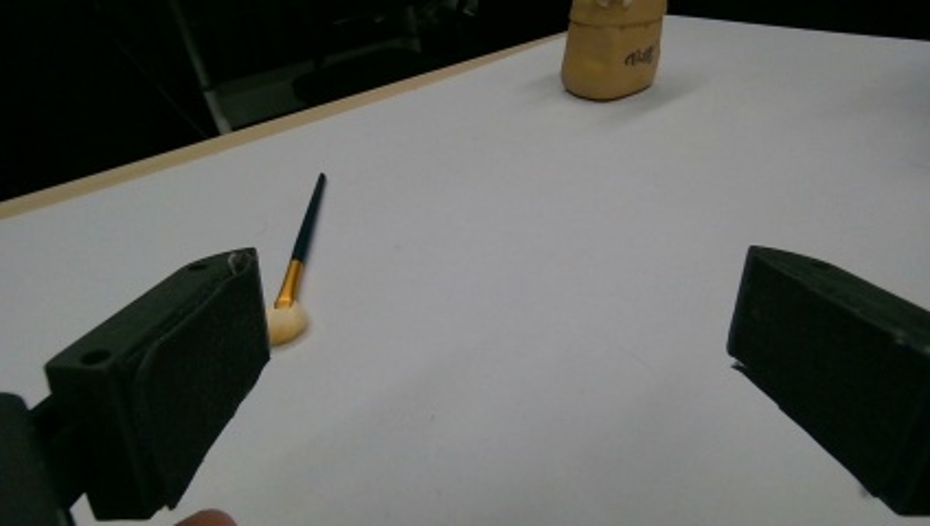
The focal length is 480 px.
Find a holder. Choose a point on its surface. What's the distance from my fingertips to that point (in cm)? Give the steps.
Where the fingertips would meet: at (507, 271), depth ~ 11.2 cm
Holder: at (613, 51), depth ~ 38.2 cm
Forward = object depth - fingertip depth = 38.2 - 11.2 = 27.0 cm
Right of the fingertips ~ 10.9 cm
Down from the fingertips ~ -17.3 cm
Distance = sqrt(forward**2 + right**2 + down**2) = sqrt(27.0**2 + 10.9**2 + (-17.3)**2) = 33.9 cm
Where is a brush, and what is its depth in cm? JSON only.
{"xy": [299, 261], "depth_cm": 25.3}
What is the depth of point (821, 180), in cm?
28.1
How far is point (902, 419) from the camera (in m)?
0.063
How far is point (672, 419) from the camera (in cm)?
16.7
